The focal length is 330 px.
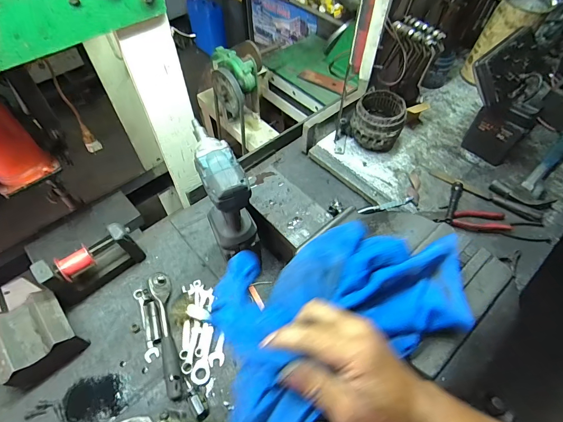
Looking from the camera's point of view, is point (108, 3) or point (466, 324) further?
point (108, 3)

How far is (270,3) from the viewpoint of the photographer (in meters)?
1.579

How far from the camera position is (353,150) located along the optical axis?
911mm

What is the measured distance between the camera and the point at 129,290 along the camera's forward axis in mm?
716

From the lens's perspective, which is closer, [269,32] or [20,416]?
[20,416]

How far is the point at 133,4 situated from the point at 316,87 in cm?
79.2

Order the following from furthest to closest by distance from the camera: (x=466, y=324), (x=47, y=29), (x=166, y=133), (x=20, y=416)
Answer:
(x=166, y=133), (x=20, y=416), (x=47, y=29), (x=466, y=324)

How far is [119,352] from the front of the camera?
0.645 m

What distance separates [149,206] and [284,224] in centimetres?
123.3

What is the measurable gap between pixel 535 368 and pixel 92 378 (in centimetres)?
158.8

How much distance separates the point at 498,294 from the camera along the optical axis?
0.428 meters

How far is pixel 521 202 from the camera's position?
80.4 centimetres

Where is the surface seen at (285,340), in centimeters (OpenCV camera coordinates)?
(0.3, 11.2, 28.8)

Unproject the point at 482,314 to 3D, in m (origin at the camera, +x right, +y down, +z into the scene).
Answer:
(0.248, 0.127, 0.411)

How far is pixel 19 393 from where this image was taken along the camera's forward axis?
60.0 cm

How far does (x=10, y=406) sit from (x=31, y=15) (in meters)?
0.663

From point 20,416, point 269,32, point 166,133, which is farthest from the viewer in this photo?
point 269,32

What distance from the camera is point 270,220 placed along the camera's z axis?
25.08 inches

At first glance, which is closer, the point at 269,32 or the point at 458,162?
the point at 458,162

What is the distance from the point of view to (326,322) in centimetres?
29.9

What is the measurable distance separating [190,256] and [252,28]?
1.524 m

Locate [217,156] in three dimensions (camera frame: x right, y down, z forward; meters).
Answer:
(-0.096, -0.082, 0.483)

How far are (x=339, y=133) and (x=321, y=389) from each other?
0.770 m
